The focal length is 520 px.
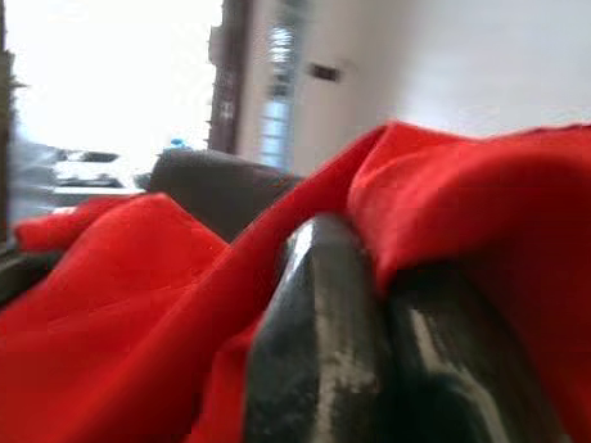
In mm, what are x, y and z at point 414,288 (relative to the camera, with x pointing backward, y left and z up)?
(-62, -14, -8)

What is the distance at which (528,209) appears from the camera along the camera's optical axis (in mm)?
66

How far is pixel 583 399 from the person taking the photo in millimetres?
77

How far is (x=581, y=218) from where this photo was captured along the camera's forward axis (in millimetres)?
66

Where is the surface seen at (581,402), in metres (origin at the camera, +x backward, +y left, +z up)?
(-0.077, -0.044, -0.028)

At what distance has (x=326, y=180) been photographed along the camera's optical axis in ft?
0.32

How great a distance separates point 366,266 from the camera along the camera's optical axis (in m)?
0.07

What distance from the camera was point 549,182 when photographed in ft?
0.21

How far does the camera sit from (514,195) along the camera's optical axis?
6.5 cm

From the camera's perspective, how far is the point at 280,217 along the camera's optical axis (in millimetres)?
98

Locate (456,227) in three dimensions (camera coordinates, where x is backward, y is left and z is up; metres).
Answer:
(-0.065, -0.020, -0.001)

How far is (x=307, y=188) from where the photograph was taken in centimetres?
9.9
